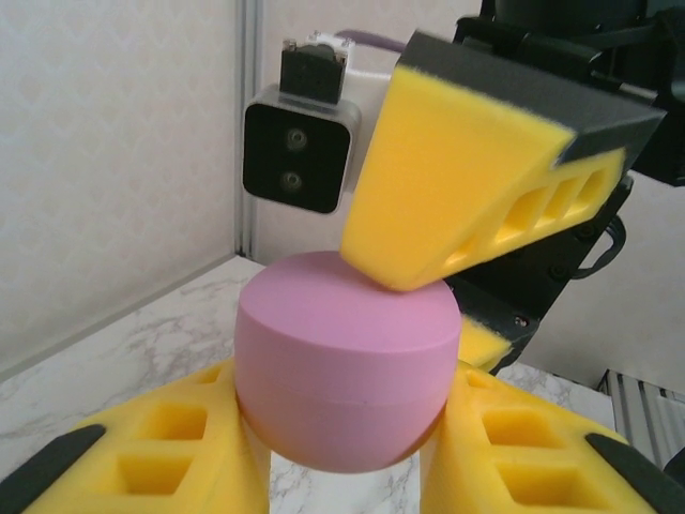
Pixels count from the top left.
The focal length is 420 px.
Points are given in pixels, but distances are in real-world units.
[INFO] Euclidean distance the point at 131,19 to the point at 163,360: 461 mm.
[INFO] nearer to lens (the point at 28,130 / the point at 146,339): The point at 28,130.
[INFO] the point at 163,360 behind the point at 659,167 (depth): 405 mm.
[INFO] depth at the point at 59,72: 493 mm.
